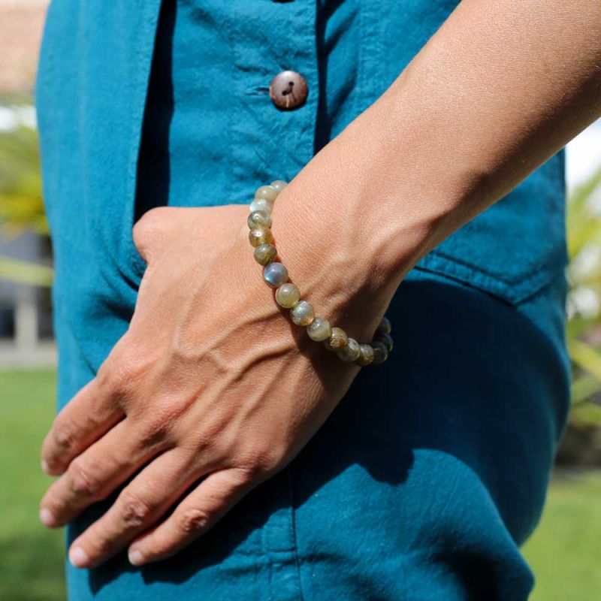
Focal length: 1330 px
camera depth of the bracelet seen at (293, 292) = 42.7 cm
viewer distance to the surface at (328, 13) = 47.6 cm
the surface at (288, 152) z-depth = 47.0 cm
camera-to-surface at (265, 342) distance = 43.8 cm
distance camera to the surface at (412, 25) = 48.0 cm
